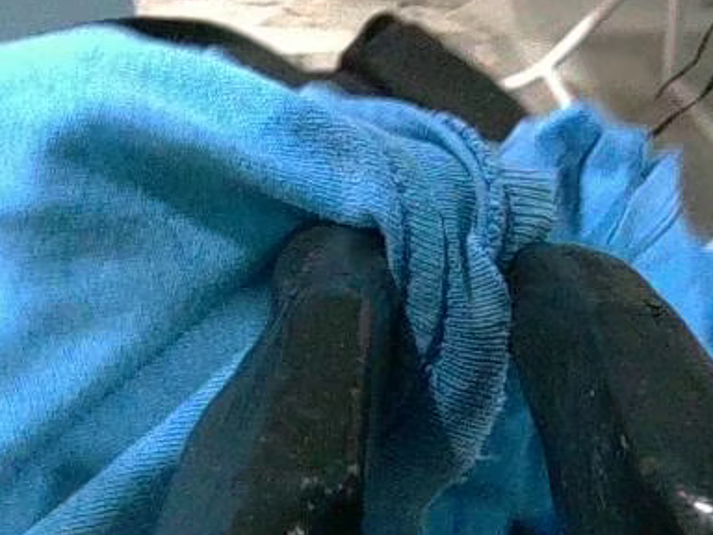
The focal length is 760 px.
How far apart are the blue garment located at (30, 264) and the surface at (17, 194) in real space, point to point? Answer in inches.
It comes to 0.3 inches.
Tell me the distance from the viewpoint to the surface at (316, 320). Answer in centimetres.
About 7.3 centimetres.
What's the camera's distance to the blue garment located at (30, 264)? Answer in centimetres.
About 9.5 centimetres from the camera.
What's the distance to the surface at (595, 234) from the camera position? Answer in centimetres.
22.1 centimetres or so.
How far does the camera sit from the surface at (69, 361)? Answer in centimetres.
Somewhere near 9.7 centimetres.
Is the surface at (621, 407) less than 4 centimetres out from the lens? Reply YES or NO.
NO.
